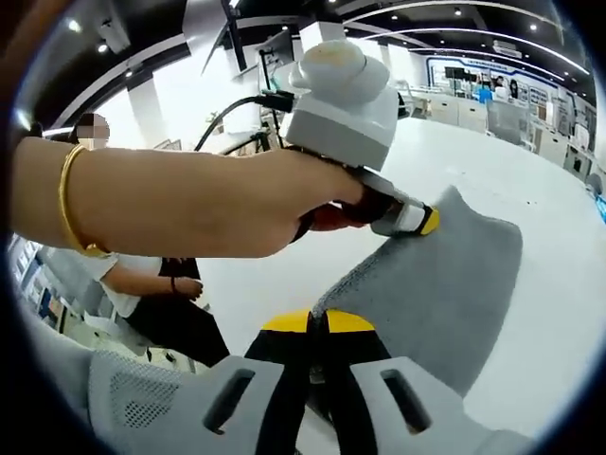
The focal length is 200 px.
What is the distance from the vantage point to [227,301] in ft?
0.86

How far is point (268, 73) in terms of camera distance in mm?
1463

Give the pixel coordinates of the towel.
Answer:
(445, 294)

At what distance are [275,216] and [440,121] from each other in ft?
9.75

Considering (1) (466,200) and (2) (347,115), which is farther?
(1) (466,200)

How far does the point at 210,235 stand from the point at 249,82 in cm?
70.9

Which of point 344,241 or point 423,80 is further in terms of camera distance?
point 423,80

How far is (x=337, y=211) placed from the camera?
16.6cm

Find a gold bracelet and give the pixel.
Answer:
(64, 197)

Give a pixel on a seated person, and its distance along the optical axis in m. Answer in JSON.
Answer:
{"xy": [156, 294], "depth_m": 0.490}

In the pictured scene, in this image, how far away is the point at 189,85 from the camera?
8.372 ft

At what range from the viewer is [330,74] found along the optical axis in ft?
0.30

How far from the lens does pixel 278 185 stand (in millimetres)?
97

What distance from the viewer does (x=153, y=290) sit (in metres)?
0.48

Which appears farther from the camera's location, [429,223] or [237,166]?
[429,223]

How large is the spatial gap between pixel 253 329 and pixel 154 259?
2.051 ft

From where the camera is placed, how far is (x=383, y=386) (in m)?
0.04

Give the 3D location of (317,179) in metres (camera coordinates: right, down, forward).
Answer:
(0.003, -0.024, 0.108)

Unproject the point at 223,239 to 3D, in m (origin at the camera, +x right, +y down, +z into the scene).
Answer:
(-0.045, 0.009, 0.094)

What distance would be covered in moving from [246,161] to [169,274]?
0.78 m
